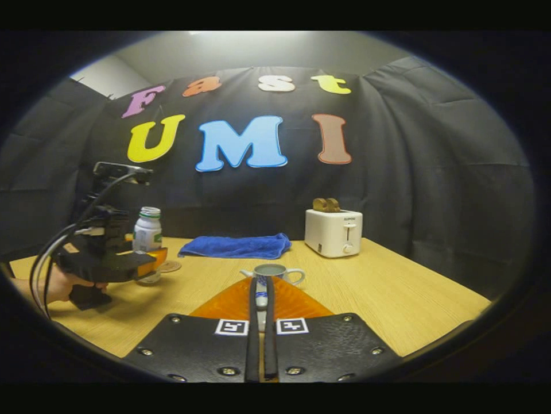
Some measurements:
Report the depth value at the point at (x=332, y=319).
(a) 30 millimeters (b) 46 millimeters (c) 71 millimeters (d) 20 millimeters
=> (c)
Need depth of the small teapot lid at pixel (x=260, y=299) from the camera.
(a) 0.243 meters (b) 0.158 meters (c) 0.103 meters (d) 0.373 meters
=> (c)
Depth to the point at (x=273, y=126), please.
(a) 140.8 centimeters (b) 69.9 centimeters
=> (b)
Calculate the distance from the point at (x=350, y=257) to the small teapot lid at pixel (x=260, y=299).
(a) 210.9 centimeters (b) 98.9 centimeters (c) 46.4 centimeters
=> (c)
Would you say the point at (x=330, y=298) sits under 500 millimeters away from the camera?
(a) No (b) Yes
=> (b)
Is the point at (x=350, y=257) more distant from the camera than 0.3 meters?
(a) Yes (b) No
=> (a)
